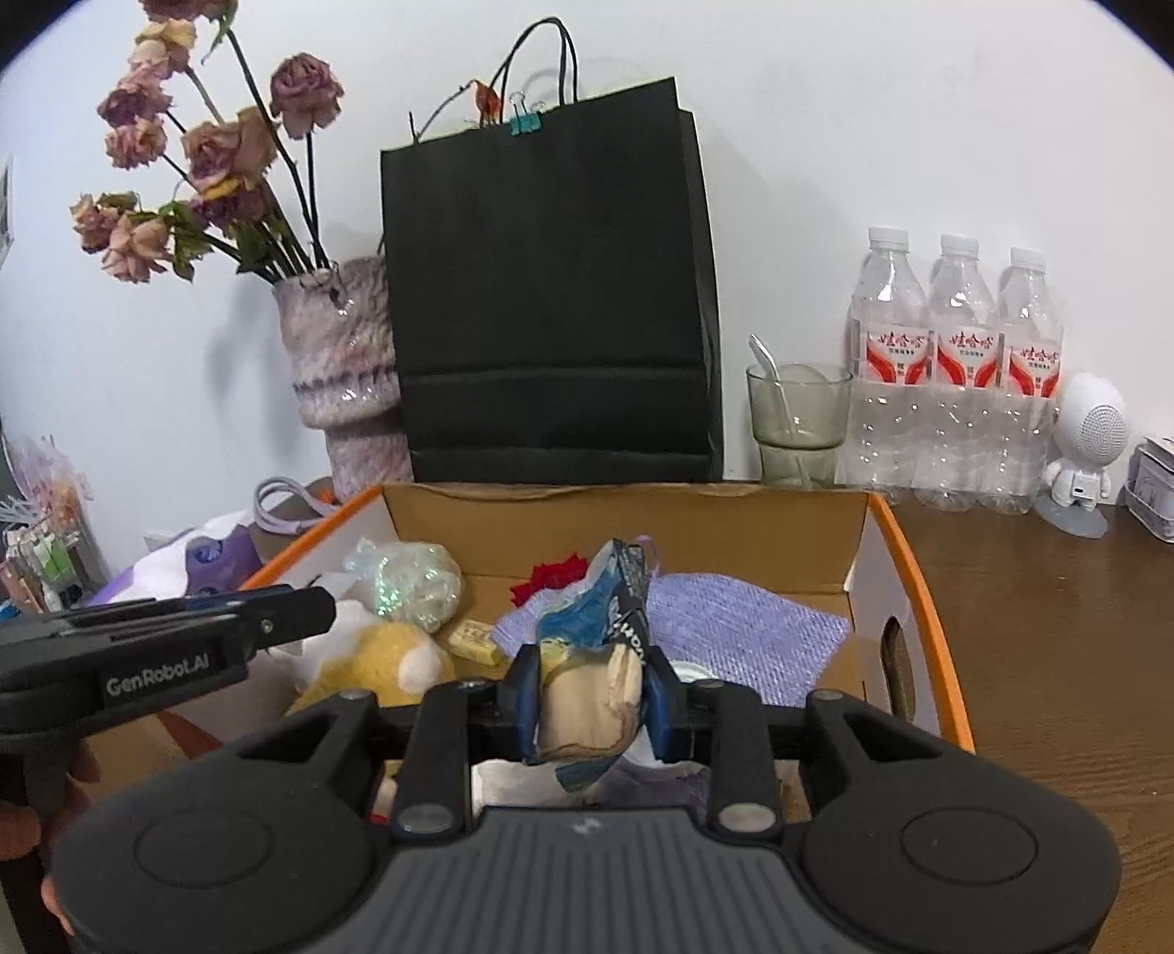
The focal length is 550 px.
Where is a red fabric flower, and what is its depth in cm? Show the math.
Location: (547, 576)
Edge pixels: (511, 593), (585, 560)
Apparent span = sqrt((585 - 511)^2 + (593 - 560)^2) = 81 px
True span ≈ 4.7 cm
Depth = focal length * true span / apparent span = 550 * 4.7 / 81 = 31.9 cm
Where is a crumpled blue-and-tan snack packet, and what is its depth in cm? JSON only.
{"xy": [594, 660], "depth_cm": 12.2}
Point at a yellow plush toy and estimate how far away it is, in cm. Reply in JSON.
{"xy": [375, 657], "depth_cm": 22.0}
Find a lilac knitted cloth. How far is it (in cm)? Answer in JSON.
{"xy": [741, 635], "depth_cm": 20.3}
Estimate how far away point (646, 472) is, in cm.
39.4
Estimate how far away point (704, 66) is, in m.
0.321
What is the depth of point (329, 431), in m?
0.481
